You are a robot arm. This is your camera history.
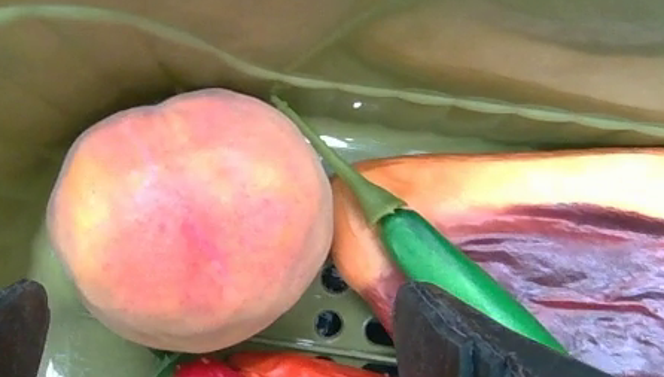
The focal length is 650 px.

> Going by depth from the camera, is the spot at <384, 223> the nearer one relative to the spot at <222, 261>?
no
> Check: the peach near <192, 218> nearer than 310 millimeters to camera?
yes
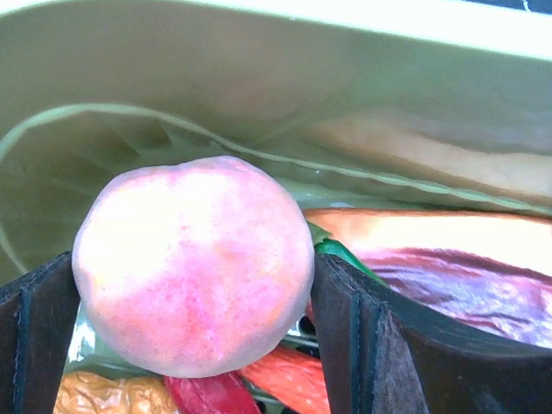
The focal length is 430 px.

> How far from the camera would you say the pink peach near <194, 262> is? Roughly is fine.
About 116 millimeters.
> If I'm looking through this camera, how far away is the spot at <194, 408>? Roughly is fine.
The spot at <194, 408> sits about 184 millimeters away.
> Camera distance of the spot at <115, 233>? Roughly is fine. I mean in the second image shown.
116 millimeters from the camera.
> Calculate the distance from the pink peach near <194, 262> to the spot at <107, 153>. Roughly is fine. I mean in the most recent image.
Around 59 millimeters.
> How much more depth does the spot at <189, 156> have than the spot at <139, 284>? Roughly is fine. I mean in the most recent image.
The spot at <189, 156> is 57 millimeters farther back.
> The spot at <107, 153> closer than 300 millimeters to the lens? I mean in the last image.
yes
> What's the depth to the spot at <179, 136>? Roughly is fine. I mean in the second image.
The camera is 151 millimeters from the spot at <179, 136>.
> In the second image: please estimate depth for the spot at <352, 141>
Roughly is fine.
144 millimeters, roughly.
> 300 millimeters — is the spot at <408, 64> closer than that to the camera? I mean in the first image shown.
yes
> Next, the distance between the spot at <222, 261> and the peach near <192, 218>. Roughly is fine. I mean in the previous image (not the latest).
I get 13 millimeters.
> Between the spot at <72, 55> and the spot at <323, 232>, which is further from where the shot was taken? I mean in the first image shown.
The spot at <323, 232> sits farther back.
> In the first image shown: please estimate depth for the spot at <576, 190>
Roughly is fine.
Looks like 195 millimeters.
